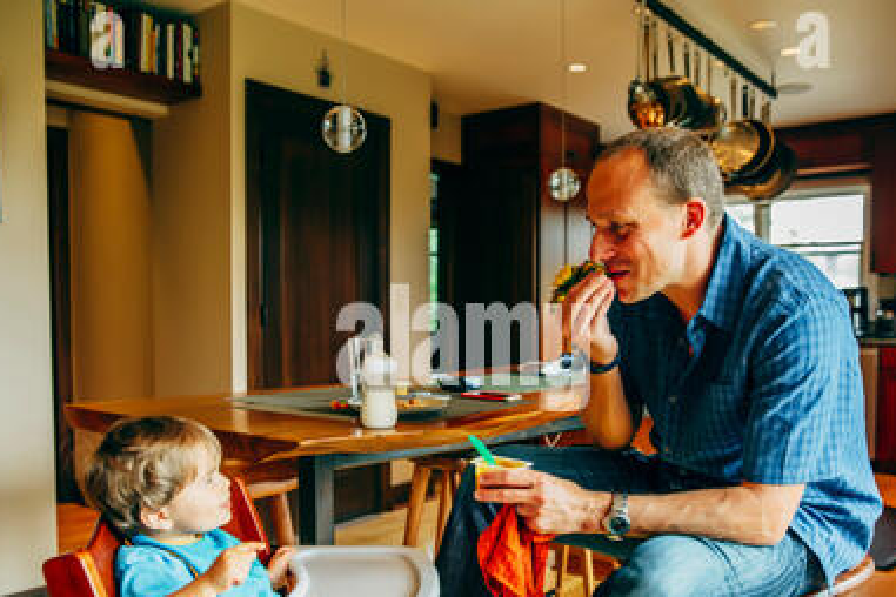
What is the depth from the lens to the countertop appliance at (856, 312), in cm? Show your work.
Opposite edges: (851, 287), (866, 336)
Real size across the line of sight ≈ 39.0 cm
Size in pixels = sqrt((866 - 851)^2 + (336 - 287)^2) = 51 px
Focal length ≈ 760 px
Distance = focal length * real size / size in pixels = 760 * 39.0 / 51 = 581.2 cm
